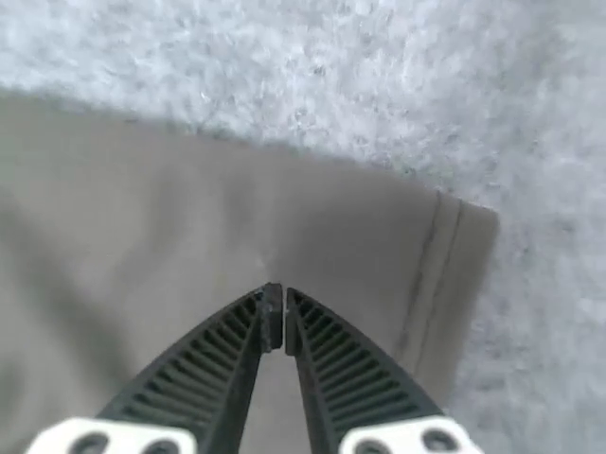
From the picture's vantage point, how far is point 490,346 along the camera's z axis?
0.15m

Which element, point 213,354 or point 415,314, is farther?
point 415,314

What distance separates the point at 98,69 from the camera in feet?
0.43

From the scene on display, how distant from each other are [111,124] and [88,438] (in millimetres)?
95

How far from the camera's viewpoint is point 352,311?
0.14 m

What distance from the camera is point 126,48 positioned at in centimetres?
13.0

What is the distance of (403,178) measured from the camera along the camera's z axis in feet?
0.46

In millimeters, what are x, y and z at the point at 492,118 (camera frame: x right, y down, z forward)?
(59, -36, 140)

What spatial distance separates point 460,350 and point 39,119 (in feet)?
0.51

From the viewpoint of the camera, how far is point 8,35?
0.13m

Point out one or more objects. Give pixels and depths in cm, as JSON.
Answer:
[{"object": "cloth", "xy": [143, 218], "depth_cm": 13.5}]

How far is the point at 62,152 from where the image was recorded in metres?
0.13

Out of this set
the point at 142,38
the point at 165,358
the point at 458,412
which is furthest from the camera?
the point at 458,412

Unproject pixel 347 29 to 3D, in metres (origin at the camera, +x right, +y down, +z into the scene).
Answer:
(0.011, -0.062, 0.134)

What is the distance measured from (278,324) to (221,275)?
27 millimetres

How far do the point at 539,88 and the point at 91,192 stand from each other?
0.484 ft

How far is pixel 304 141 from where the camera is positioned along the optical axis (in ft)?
0.45
